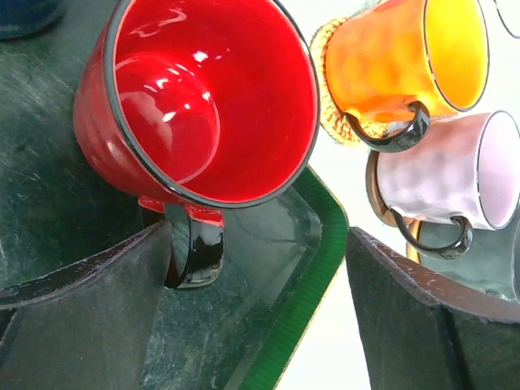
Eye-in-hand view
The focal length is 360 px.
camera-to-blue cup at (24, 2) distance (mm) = 126
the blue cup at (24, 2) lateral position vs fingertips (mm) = left 84
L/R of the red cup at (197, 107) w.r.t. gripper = left
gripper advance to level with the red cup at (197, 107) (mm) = 68
